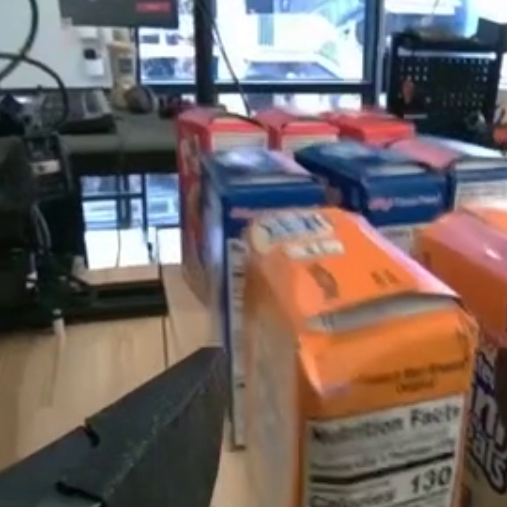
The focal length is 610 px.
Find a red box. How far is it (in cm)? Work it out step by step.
Pixel: (295, 130)
Edges: (267, 130), (337, 130)
Apparent size = 337 − 267 = 70 px
Actual size ≈ 4.5 cm
Depth = focal length × actual size ÷ apparent size = 610 × 4.5 ÷ 70 = 39.2 cm
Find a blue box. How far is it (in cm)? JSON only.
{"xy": [254, 181], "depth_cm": 24.1}
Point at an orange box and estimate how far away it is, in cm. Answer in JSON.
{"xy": [363, 337], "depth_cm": 11.1}
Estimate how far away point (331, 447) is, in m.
0.114
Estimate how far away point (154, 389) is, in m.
0.086
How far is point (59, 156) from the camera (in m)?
0.530
